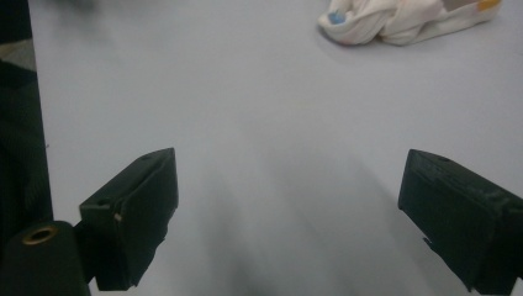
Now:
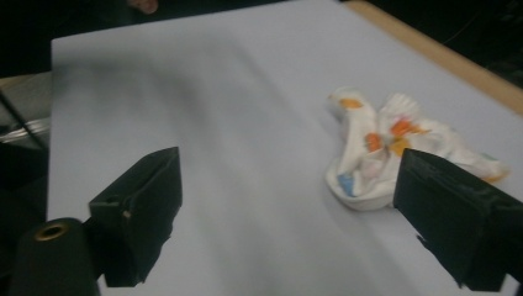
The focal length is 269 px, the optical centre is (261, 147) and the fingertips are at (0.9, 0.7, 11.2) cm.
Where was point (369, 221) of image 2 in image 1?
[364, 55]
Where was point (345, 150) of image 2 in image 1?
out of view
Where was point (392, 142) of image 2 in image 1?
out of view
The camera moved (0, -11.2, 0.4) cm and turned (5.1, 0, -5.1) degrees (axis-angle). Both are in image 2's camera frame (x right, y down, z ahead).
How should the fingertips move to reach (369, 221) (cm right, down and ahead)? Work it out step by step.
In image 1: (364, 55)
Lens distortion: small
Without the rotation = (364, 55) rotated by (-5.1, 0, 5.1) degrees = (368, 90)
Parallax in y = 90 - 221 = -131 px
Pixels from centre = 90 - 147 = -57 px
Depth = (focal length * move down - pixels from centre * move ahead) / parallax = (269 * (-11.2) - (-57) * 0.4) / (-131) = (-3012.8 - (-22.8)) / (-131) = -2990 / (-131) = 22.8 cm
Right of the camera = (x - centre x) * depth / focal length = (369 - 261) * 22.8 / 269 = 9.2 cm
Down from the camera = (y - centre y) * depth / focal length = (221 - 147) * 22.8 / 269 = 6.3 cm
From the fingertips = (right, down, depth) - fingertips = (9.2, 6.3, 22.8) - (0.9, 0.7, 11.2) = (8.3, 5.6, 11.6) cm
Would the fingertips close on that exact spot? no
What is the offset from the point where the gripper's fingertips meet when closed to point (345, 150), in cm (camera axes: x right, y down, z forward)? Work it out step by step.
In image 1: out of view, so can't triangulate
Estimated depth: about 23.8 cm
Right of the camera = (x - centre x) * depth / focal length = (345 - 261) * 23.8 / 269 = 7.4 cm
Down from the camera = (y - centre y) * depth / focal length = (150 - 147) * 23.8 / 269 = 0.3 cm
From the fingertips = (right, down, depth) - fingertips = (7.4, 0.3, 23.8) - (0.9, 0.7, 11.2) = (6.5, -0.4, 12.6) cm
Would the fingertips close on that exact spot? no
